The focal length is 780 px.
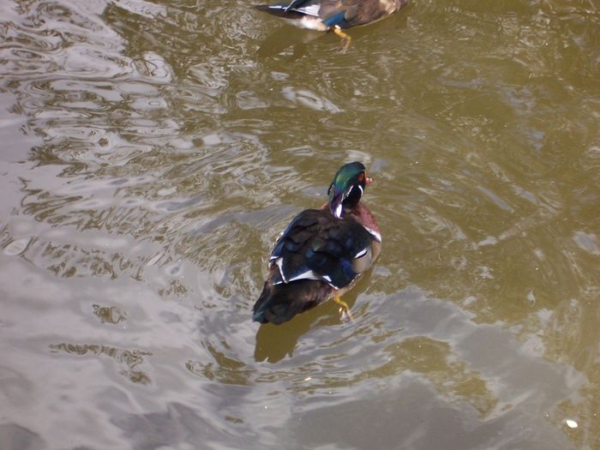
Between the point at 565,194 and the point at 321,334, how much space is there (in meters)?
2.52

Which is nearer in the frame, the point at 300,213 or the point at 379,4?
the point at 300,213

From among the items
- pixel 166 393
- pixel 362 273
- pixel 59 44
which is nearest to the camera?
pixel 166 393

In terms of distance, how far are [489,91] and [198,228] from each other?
341cm

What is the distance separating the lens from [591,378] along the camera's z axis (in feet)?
16.4

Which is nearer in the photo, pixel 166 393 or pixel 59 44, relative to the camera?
pixel 166 393

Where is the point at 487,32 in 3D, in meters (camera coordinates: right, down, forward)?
(2.06, -2.12, 8.59)

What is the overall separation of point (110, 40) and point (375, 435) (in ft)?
18.3

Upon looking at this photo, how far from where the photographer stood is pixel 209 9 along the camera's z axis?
9.08 meters

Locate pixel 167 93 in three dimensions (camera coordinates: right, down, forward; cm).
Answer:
(-128, -127, 756)

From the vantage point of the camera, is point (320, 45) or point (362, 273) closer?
point (362, 273)

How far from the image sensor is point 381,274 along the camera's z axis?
5.82 metres

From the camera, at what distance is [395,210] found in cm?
640

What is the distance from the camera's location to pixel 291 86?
306 inches

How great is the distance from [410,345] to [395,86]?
336 centimetres

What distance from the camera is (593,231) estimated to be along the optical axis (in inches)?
239

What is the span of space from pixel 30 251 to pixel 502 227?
356cm

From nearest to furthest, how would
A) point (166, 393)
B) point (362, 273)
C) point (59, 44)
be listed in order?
point (166, 393), point (362, 273), point (59, 44)

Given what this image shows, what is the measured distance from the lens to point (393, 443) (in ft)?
15.0

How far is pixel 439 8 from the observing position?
9.19m

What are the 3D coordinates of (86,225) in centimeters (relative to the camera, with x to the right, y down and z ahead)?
(-163, 0, 595)

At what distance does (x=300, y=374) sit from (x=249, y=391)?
0.35 metres

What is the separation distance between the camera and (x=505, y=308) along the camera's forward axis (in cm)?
544
